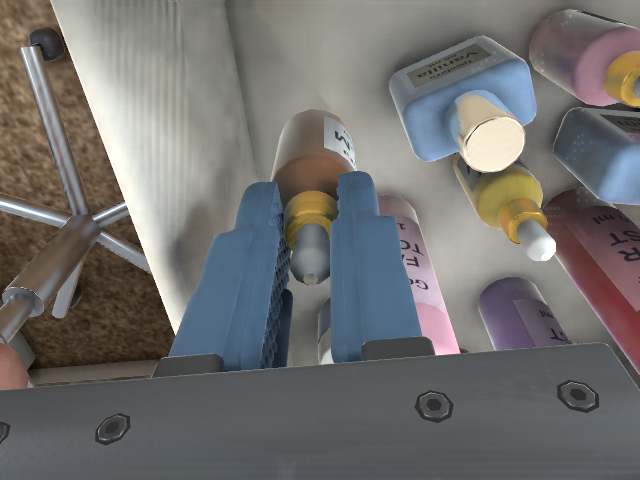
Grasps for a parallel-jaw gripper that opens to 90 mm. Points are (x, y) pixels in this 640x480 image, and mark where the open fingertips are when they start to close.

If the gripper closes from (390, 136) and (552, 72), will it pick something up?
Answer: Yes

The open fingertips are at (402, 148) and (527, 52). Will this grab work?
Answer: Yes

